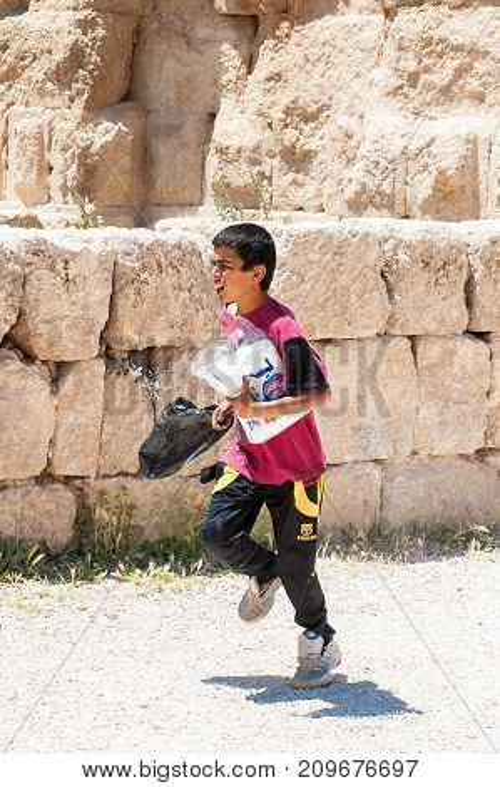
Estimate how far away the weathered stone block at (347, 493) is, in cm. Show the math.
Opposite edges: (357, 463), (357, 533)
True size ≈ 34.3 cm
Size in pixels = 533 − 463 = 70 px
Focal length ≈ 2650 px
Distance from the camera = focal length × true size ÷ size in pixels = 2650 × 34.3 ÷ 70 = 1298.5 cm
